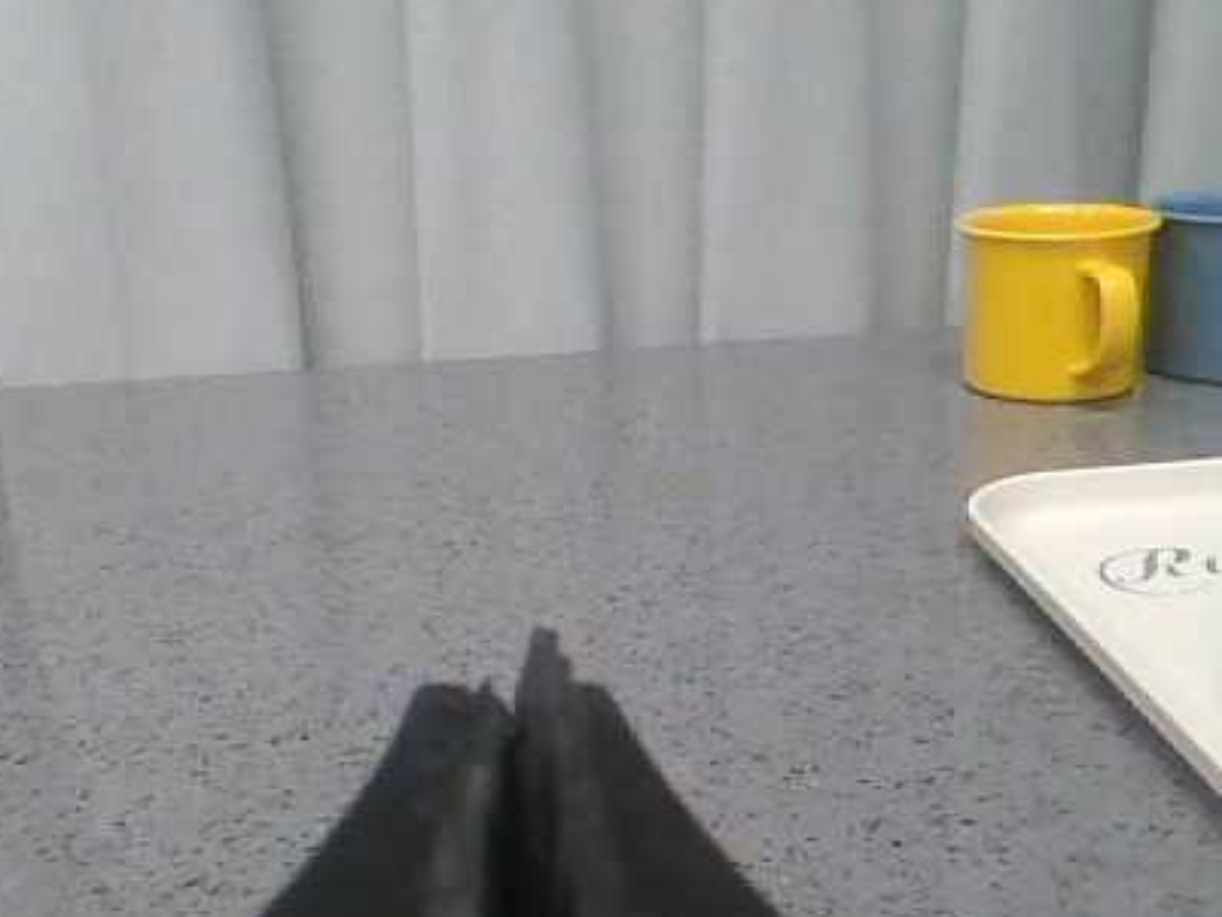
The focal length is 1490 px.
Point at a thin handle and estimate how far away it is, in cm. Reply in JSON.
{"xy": [1107, 278], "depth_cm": 55.4}
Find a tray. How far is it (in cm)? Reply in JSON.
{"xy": [1141, 559], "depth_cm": 42.6}
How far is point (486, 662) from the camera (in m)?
0.397
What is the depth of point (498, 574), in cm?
45.5
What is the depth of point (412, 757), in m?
0.106
